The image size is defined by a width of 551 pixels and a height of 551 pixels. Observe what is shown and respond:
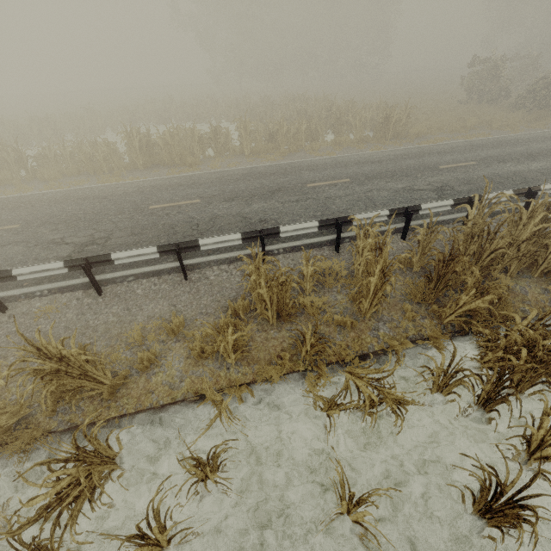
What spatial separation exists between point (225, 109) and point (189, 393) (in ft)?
80.2

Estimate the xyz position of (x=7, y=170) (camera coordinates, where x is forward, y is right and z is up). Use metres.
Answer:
(13.64, -13.28, 5.22)

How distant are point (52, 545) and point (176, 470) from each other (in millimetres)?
1812

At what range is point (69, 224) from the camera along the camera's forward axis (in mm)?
8977

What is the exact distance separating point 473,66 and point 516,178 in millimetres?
18565

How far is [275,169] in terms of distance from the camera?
495 inches

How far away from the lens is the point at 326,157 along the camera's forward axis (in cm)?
1386

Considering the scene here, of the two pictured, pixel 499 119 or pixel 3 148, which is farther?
pixel 499 119

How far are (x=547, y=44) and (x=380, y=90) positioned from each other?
769 inches

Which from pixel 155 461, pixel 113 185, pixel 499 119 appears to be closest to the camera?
pixel 155 461

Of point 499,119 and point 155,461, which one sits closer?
point 155,461

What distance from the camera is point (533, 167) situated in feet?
36.6

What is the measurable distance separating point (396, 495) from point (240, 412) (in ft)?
8.60

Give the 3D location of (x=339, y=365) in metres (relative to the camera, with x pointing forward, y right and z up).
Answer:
(5.13, 1.19, -1.67)

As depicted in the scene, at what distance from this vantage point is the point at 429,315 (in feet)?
18.7

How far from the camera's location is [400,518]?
3.83 meters

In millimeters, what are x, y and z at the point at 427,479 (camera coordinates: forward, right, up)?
(4156, 2292, -3085)

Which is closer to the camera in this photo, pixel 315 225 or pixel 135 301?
pixel 135 301

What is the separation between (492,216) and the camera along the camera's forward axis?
861 centimetres

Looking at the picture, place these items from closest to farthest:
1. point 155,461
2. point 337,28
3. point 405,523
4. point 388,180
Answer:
point 405,523
point 155,461
point 388,180
point 337,28

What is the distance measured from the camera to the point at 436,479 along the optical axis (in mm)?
4152
